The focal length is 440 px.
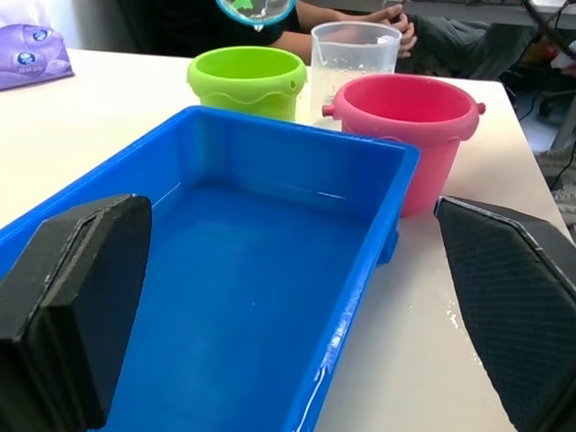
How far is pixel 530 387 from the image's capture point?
0.068 meters

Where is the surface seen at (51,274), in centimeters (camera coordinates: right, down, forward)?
(-3.3, 0.8, 5.8)

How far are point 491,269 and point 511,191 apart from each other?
1.187 ft

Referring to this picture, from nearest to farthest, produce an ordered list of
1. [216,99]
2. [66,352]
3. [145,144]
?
[66,352] → [145,144] → [216,99]

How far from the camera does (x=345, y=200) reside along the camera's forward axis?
1.093 feet

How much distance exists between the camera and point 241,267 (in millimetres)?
292

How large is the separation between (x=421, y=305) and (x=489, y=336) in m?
0.210

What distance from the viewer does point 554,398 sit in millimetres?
63

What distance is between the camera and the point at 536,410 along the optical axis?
6.7 cm

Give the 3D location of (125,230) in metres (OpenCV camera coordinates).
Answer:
(-0.029, 0.003, 0.076)

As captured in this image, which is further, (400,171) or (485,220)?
(400,171)

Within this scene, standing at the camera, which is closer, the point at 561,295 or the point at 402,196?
the point at 561,295

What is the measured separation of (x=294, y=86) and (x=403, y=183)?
17.4 centimetres

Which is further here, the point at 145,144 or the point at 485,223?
the point at 145,144

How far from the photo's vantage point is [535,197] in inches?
15.40

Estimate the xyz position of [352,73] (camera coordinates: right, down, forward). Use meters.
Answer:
(0.066, -0.148, 0.457)

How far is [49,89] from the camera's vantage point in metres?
0.615

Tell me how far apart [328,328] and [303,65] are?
30.1 cm

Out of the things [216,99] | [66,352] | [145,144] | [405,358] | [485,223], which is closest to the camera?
[66,352]

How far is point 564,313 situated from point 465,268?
0.087 ft

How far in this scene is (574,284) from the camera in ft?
0.203

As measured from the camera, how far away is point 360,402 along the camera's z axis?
0.723 feet

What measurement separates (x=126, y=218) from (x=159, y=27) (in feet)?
3.022
